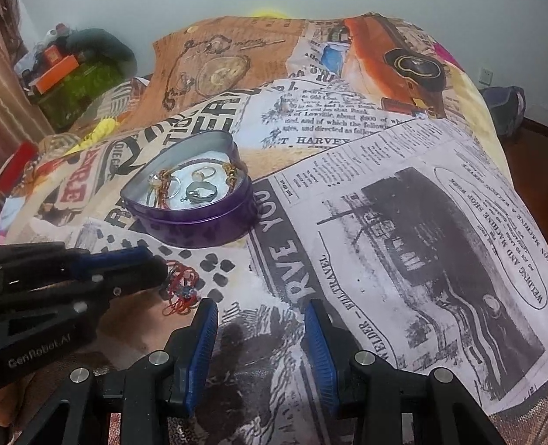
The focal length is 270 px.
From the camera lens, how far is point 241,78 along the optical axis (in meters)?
0.48

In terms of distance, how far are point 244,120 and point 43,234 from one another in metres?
0.26

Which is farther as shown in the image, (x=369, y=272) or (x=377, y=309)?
(x=369, y=272)

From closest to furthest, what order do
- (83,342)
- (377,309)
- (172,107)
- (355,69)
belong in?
1. (83,342)
2. (377,309)
3. (355,69)
4. (172,107)

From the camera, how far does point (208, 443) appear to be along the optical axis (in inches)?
3.02

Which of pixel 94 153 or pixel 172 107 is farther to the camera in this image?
pixel 172 107

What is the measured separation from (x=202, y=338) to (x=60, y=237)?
9.40 inches

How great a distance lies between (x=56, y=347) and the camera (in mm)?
70

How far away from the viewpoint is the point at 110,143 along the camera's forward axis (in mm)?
309

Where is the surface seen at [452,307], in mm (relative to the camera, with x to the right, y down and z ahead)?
(97, 43, 116)

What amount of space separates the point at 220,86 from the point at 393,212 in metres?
0.47

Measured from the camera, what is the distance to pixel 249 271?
0.16 metres

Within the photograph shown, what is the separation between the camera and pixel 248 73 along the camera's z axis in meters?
0.47

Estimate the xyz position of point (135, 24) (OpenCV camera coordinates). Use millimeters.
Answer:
(-791, -1205, 1124)

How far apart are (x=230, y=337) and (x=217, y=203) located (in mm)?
76

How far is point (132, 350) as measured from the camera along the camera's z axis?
0.396 ft

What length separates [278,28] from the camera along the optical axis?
59.8 centimetres
